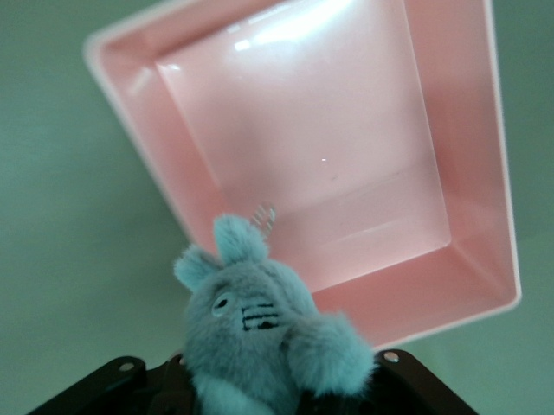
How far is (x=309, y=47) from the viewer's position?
0.295 meters

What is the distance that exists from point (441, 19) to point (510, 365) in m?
0.483

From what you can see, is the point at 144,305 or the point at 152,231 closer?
the point at 152,231

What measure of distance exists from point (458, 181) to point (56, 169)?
0.395m

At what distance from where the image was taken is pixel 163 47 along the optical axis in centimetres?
27.4

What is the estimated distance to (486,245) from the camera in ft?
1.031

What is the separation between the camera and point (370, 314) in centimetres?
34.8

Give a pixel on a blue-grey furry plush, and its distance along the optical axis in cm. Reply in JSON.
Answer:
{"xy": [260, 337], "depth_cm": 10.3}

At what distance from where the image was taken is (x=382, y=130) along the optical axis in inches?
12.92

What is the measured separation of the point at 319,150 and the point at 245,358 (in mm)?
261

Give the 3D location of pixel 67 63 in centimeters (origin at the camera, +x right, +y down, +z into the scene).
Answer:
(-18.6, -12.9, 29.3)

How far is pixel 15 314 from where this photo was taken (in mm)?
403

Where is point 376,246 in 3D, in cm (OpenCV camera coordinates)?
(11.2, 4.4, 38.3)

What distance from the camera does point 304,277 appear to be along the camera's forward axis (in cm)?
39.8

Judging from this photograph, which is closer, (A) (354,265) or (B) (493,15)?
(B) (493,15)

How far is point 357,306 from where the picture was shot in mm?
364

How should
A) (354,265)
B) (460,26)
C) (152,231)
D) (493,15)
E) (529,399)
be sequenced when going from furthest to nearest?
(529,399)
(354,265)
(152,231)
(493,15)
(460,26)

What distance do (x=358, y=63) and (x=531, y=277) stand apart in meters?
0.346
